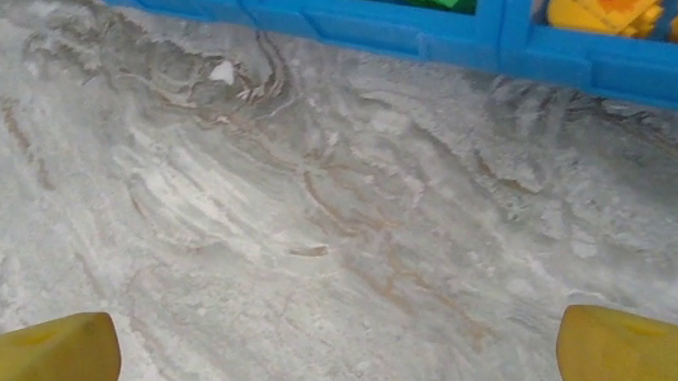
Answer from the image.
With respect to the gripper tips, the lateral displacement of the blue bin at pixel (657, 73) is 14.1cm to the right.
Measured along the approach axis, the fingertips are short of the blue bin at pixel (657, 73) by 13.8cm.
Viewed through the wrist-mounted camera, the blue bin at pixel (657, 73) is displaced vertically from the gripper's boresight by 0.9cm up.
